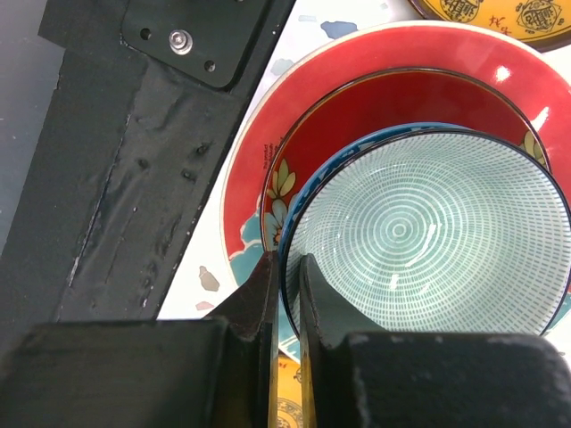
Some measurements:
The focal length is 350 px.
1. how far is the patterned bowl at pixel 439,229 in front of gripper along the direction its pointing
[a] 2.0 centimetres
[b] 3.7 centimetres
a
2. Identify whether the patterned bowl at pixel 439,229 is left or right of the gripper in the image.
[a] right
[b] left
a
